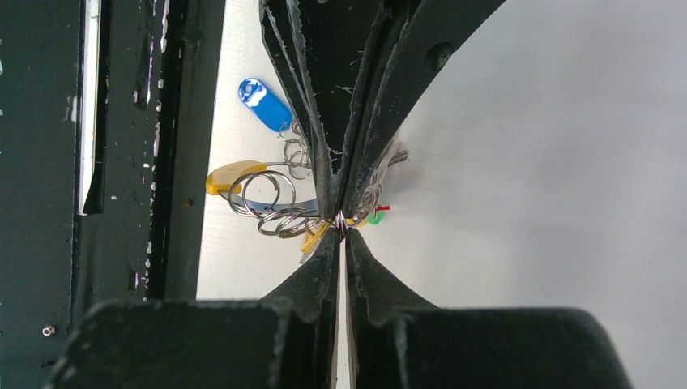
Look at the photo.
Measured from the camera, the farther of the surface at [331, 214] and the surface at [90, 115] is the surface at [90, 115].
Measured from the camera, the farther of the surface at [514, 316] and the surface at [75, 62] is the surface at [75, 62].
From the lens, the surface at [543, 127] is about 28.7 centimetres away.
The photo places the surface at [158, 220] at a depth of 29.1 centimetres.
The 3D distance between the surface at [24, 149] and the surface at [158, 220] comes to 11.1 centimetres.
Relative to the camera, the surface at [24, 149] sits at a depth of 26.9 centimetres.
